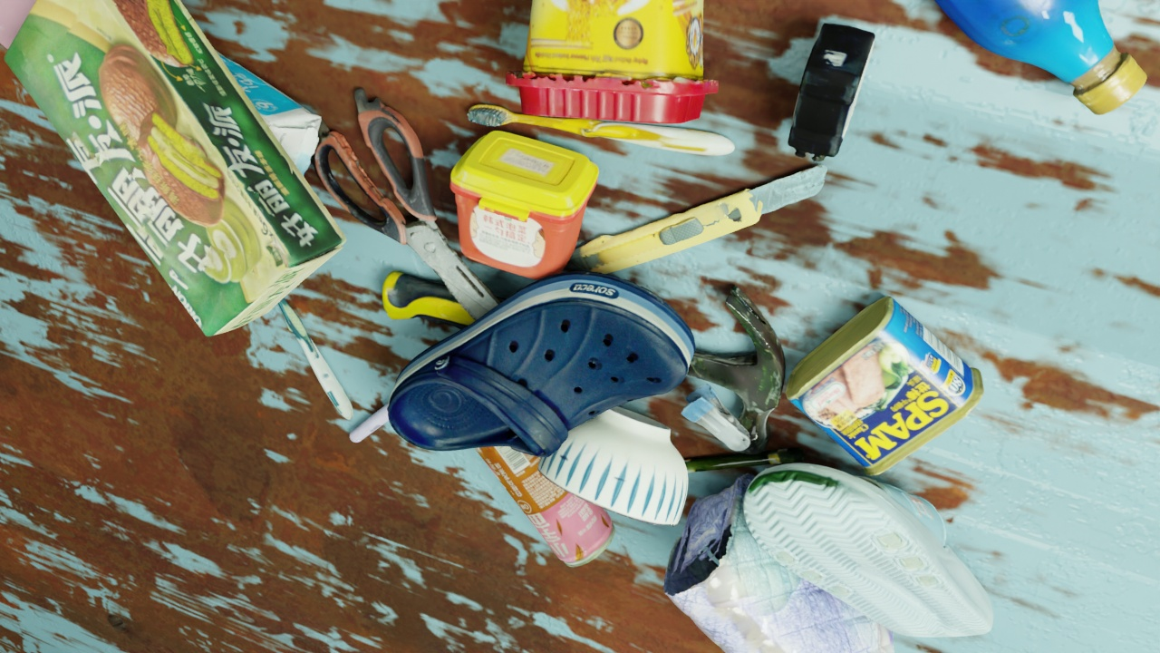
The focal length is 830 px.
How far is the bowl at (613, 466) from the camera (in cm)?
64.1
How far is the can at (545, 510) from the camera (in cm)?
70.9
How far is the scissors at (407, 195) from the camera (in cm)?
62.7
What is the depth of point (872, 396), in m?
0.545
